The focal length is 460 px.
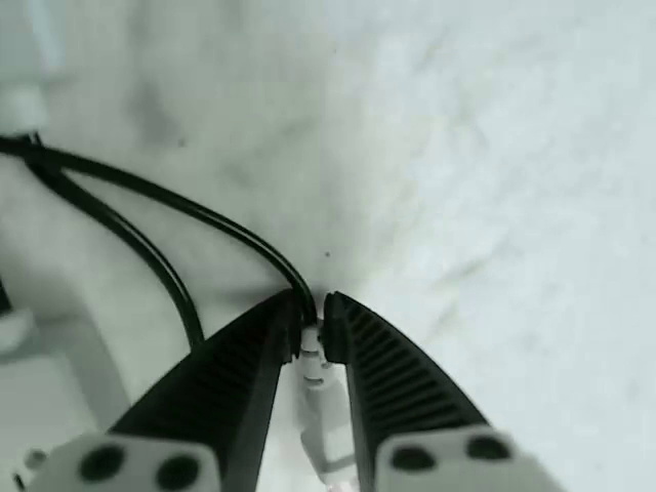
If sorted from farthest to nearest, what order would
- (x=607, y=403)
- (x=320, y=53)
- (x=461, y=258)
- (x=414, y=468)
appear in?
(x=607, y=403) → (x=461, y=258) → (x=320, y=53) → (x=414, y=468)

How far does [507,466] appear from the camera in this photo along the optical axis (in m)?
0.073

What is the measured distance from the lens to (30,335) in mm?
106

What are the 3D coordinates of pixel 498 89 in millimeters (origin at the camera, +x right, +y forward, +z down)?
(39, 113, -38)

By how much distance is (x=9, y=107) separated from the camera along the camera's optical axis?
0.317 ft

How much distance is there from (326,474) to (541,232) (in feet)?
0.291

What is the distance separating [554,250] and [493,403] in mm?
50

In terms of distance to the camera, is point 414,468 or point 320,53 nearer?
point 414,468

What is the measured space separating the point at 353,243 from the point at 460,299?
3.6cm

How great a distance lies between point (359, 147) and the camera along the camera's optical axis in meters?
0.112

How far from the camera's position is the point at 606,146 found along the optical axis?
0.399ft

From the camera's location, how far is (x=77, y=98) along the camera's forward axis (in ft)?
0.327

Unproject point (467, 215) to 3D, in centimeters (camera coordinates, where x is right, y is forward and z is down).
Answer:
(3.4, 12.2, -0.8)

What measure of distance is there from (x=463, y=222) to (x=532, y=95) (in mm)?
35

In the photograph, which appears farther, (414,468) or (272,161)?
(272,161)

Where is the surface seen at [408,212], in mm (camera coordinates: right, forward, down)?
(18, 119, -9)

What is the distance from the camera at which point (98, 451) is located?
0.242 ft

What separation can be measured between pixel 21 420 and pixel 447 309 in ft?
0.348

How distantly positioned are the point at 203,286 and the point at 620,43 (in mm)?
120

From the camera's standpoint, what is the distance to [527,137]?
118 mm

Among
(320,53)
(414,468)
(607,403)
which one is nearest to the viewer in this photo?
(414,468)

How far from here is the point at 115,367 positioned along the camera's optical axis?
11.8 cm
